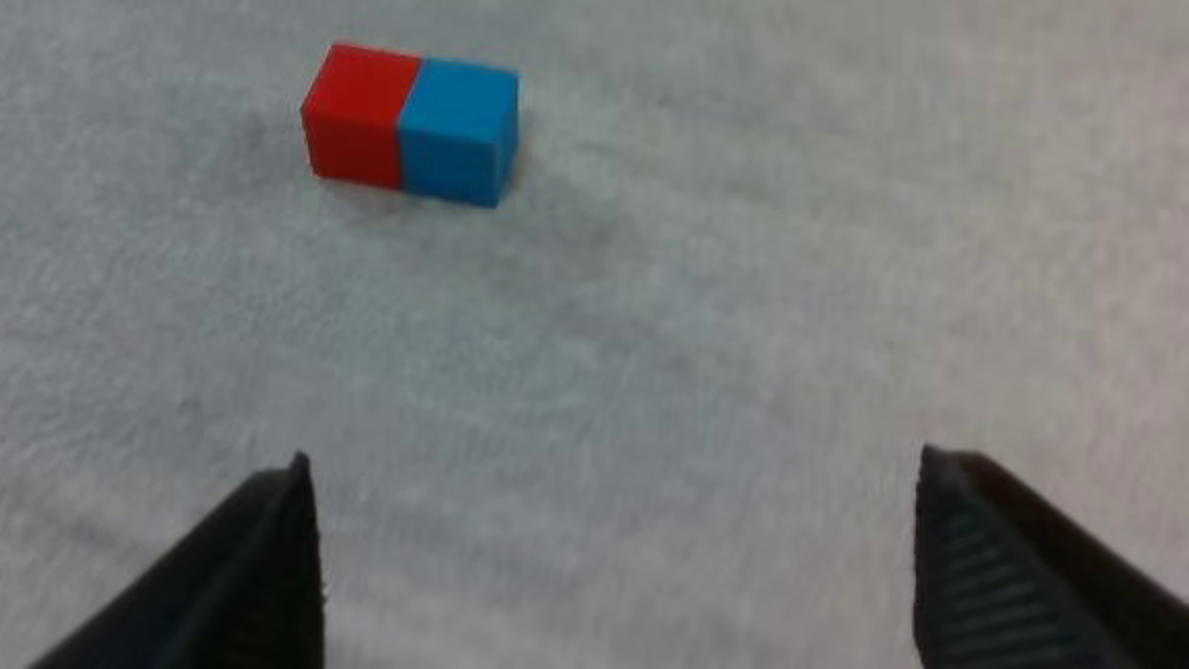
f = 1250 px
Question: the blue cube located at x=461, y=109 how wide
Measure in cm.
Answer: About 5.0 cm across.

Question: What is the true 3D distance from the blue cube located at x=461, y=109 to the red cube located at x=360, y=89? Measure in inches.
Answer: 1.7 in or so.

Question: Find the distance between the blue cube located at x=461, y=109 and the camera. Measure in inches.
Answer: The depth is 19.4 in.

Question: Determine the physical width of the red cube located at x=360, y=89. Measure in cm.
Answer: Looks like 3.8 cm.

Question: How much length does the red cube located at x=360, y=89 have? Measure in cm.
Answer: Approximately 5.4 cm.

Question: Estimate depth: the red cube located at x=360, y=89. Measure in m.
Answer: The camera is 0.499 m from the red cube located at x=360, y=89.

